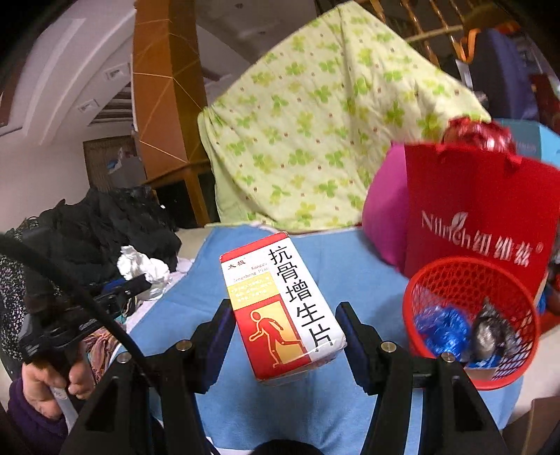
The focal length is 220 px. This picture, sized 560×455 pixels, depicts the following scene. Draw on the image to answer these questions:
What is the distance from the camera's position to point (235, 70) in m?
2.88

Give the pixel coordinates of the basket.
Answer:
(469,280)

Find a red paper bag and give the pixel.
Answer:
[480,210]

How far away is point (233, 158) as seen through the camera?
109.9cm

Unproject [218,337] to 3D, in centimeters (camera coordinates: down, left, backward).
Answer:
(4.2, 3.0, -8.9)

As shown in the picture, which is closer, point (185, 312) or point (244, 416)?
point (244, 416)

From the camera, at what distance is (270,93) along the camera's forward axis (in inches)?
38.47

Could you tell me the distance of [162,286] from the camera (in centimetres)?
21.6

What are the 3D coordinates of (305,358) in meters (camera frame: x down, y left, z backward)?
(0.051, -0.010, -0.088)

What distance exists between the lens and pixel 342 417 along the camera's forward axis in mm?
233

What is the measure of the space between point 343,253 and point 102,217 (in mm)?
963

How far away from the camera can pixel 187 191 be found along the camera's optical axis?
110.6 centimetres

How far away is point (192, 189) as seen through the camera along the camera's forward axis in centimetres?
109.6

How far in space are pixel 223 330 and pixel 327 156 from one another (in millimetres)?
1089

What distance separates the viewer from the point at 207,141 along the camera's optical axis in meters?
1.12

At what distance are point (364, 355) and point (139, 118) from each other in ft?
5.11

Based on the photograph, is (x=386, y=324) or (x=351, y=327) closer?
(x=351, y=327)

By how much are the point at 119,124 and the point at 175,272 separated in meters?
4.63

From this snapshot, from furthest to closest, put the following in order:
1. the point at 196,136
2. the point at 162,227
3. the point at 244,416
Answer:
the point at 196,136 → the point at 162,227 → the point at 244,416
